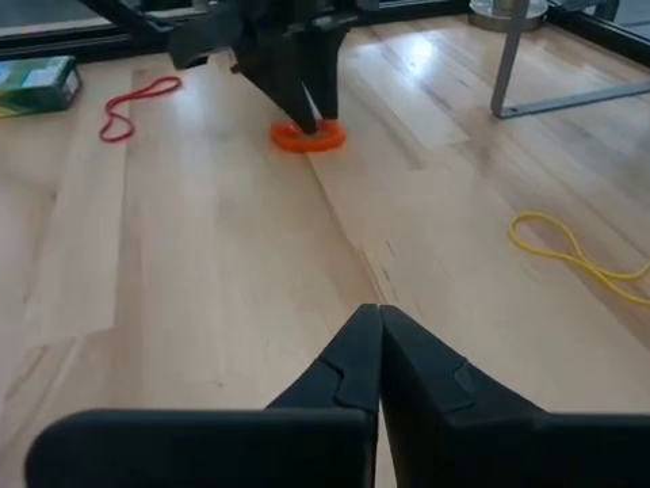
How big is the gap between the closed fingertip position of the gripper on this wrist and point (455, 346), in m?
0.120

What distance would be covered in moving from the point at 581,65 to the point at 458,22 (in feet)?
0.615

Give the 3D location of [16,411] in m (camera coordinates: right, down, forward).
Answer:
(-0.139, 0.076, 0.202)

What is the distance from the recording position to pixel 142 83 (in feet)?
1.543

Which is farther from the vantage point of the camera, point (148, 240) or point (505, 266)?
point (148, 240)

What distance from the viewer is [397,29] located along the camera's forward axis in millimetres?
566

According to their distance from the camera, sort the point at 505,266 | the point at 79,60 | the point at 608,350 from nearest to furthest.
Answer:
1. the point at 608,350
2. the point at 505,266
3. the point at 79,60

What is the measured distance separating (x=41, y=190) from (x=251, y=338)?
0.728 ft

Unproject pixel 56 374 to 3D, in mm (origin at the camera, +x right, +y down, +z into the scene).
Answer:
(-129, 63, 215)

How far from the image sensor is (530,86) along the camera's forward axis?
0.428m

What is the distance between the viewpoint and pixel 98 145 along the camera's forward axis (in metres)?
0.378

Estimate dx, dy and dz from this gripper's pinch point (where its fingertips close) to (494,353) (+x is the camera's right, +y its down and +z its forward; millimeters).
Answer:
(67, 34, 100)

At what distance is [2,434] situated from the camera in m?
0.194

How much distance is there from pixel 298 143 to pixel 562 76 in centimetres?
29.5

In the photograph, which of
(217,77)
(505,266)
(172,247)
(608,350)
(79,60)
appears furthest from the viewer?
(79,60)

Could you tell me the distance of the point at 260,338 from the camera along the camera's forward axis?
0.224 metres

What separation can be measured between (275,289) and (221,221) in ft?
0.245

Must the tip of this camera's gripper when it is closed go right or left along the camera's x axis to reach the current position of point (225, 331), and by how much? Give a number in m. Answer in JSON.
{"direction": "left", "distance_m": 0.066}

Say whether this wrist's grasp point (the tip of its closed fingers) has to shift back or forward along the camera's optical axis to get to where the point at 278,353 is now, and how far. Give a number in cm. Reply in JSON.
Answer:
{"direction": "forward", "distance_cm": 10.8}

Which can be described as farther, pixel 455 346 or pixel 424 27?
pixel 424 27

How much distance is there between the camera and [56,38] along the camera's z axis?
52.7 cm

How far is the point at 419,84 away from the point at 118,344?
36.0 centimetres

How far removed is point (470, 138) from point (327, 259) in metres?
0.181

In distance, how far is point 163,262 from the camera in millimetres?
269

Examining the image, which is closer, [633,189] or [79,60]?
[633,189]

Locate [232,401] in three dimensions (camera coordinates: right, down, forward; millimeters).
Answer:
(-42, 71, 199)

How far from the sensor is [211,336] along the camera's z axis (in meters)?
0.226
